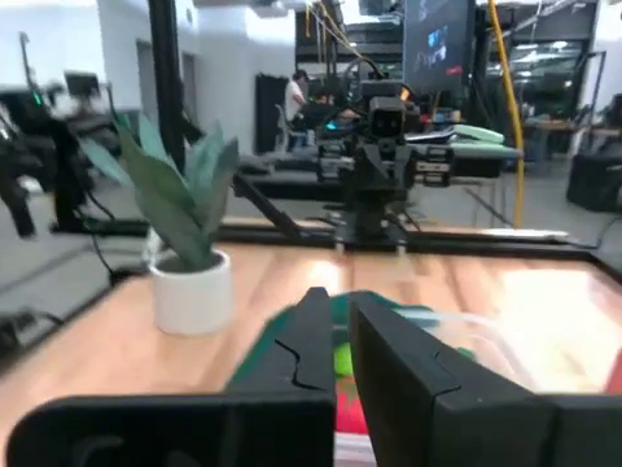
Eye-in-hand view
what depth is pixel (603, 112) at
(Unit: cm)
~423.3 cm

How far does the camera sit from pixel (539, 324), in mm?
~512 mm

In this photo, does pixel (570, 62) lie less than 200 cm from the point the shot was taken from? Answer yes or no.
No

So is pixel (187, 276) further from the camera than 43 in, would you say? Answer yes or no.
No

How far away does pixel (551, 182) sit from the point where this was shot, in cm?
~527.6 cm

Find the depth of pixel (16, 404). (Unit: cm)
~36.1 cm

